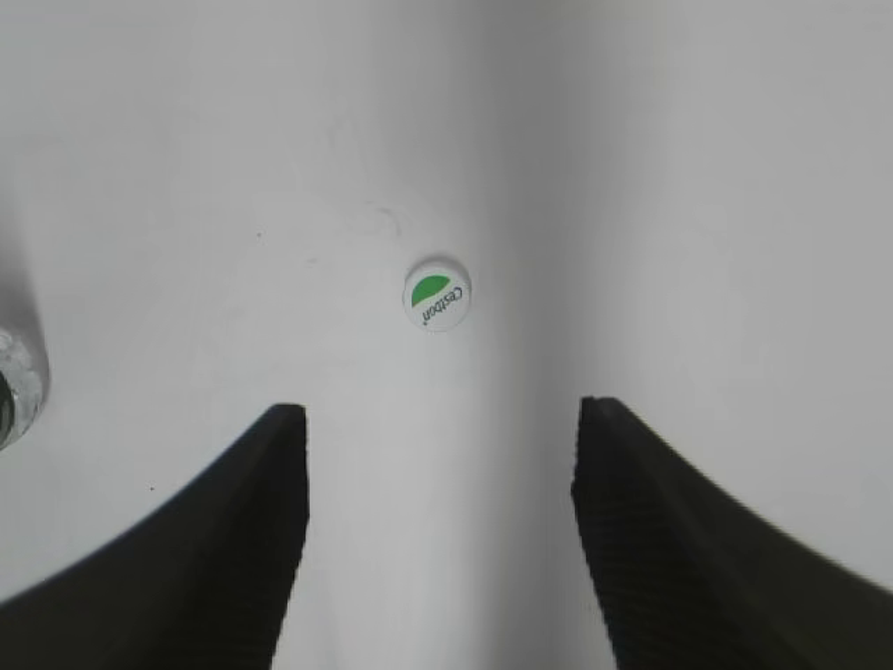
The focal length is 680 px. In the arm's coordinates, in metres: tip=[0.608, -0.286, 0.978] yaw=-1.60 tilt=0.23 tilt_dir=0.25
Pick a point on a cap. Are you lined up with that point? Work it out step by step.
Cap: at (436, 295)
Going straight down, the gripper lands at: (462, 283)
Offset right in the image ~ -0.012 m
Offset up in the image ~ -0.005 m
Image right, in the arm's axes = (cos(yaw), sin(yaw)) = (cos(-1.60), sin(-1.60)) = (-0.029, -1.000)
Image up, in the arm's axes = (-sin(yaw), cos(yaw)) = (1.000, -0.029)
Move = offset right * image right + offset up * image up = -0.012 * (-0.029, -1.000) + (-0.005) * (1.000, -0.029) = (-0.005, 0.012) m
Goal = tip + move = (0.608, -0.286) + (-0.005, 0.012) = (0.603, -0.274) m
Distance to move = sqrt((-0.005)**2 + 0.012**2) = 0.013 m
Lined up (within 0.02 m)? 0.013 < 0.02, so yes
